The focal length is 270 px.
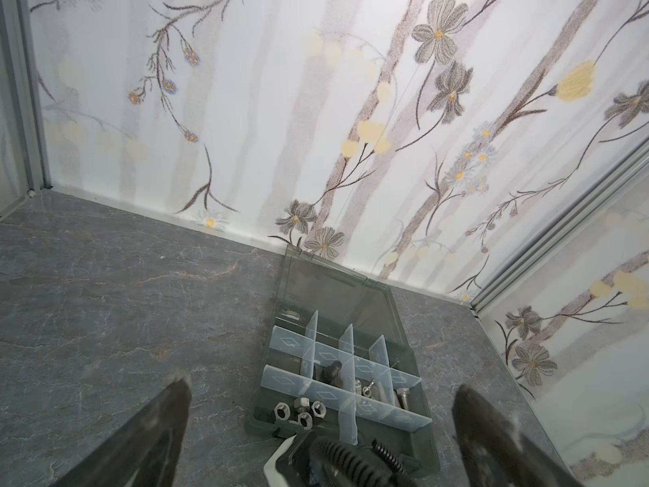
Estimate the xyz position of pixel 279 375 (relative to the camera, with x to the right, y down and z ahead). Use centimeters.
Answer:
(-6.5, 17.8, 39.4)

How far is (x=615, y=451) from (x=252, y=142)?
0.98 metres

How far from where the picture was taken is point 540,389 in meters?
0.74

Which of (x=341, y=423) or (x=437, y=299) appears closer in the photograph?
(x=341, y=423)

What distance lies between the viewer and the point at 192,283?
494 mm

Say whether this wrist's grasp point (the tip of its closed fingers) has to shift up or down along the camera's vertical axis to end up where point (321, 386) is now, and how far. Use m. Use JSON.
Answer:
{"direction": "down", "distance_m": 0.150}

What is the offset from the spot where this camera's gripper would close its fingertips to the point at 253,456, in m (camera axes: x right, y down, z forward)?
(-0.091, 0.210, 0.262)

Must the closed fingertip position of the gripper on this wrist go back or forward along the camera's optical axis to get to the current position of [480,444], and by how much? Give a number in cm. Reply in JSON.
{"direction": "back", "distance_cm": 1.8}

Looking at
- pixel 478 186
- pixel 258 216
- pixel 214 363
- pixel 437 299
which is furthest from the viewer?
pixel 437 299

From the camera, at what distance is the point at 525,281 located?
84.0 cm

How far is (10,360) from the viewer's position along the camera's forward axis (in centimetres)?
31.5

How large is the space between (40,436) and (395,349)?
20.60 inches

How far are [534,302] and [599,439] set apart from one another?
308mm

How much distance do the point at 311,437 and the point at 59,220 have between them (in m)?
0.54

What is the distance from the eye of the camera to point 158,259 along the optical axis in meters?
0.50

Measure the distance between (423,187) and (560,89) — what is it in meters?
0.32

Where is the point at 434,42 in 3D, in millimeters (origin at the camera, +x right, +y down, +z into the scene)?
(196, -338, 486)

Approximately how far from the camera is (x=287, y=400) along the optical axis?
1.382 ft

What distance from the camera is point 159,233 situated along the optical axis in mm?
540

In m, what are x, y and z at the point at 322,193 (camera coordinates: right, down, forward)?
(-0.005, -0.110, 0.638)

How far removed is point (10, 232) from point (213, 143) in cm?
33.9

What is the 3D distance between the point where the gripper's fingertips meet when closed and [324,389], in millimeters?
352

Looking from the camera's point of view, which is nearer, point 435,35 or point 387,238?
point 435,35

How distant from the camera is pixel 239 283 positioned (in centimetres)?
54.2

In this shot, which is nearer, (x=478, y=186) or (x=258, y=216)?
(x=258, y=216)

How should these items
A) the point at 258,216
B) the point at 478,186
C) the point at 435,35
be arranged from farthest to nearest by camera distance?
the point at 478,186 > the point at 258,216 > the point at 435,35

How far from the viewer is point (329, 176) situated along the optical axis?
615mm
